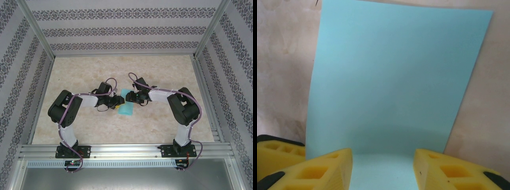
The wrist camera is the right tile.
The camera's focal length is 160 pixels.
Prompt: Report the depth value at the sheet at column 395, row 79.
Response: 9.2 cm

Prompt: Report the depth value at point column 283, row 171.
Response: 6.5 cm

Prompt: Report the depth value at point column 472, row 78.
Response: 7.3 cm

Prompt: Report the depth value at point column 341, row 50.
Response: 10.9 cm

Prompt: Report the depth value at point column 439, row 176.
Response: 6.0 cm

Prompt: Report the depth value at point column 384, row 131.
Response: 10.1 cm

